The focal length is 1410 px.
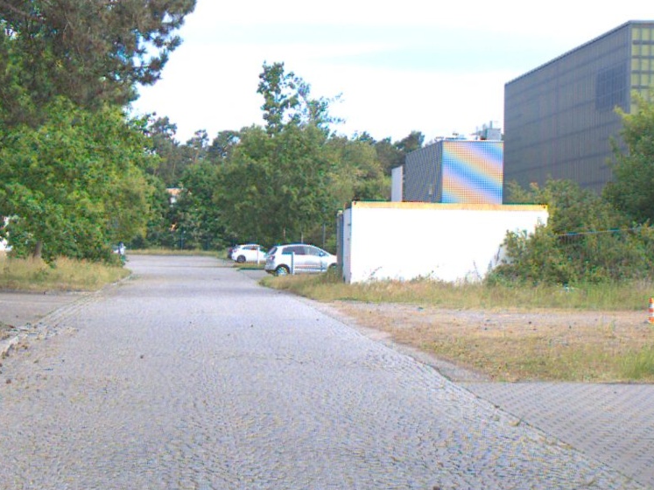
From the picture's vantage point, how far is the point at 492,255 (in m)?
44.7

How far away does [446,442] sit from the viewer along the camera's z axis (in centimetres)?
1158

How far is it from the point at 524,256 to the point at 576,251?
175cm

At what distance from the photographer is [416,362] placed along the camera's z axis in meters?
19.2

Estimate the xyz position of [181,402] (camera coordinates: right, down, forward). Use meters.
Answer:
(-1.42, 1.48, 13.81)

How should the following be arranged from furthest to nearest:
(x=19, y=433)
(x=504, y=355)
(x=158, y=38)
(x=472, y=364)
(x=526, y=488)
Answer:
(x=158, y=38)
(x=504, y=355)
(x=472, y=364)
(x=19, y=433)
(x=526, y=488)

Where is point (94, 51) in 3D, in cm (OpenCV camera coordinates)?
(-364, -290, 2193)

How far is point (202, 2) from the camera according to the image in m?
24.1

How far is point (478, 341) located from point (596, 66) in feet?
139

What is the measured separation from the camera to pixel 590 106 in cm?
6501

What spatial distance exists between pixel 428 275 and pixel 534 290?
3.52m

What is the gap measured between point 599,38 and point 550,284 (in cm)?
2300

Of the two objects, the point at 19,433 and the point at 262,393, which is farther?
the point at 262,393

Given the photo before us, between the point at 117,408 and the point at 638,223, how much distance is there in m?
35.0

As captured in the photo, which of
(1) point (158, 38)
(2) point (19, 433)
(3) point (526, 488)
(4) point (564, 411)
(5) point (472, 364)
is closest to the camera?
(3) point (526, 488)

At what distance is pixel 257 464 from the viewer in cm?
1019

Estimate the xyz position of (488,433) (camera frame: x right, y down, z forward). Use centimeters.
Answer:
(137, 154, 1227)

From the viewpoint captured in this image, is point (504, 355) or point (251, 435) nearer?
point (251, 435)

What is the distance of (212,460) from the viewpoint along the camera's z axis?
1028 cm

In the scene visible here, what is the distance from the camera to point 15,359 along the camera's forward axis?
19.4 meters

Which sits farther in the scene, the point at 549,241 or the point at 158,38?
the point at 549,241

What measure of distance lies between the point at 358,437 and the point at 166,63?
14719 mm

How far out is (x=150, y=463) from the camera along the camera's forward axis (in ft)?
32.7
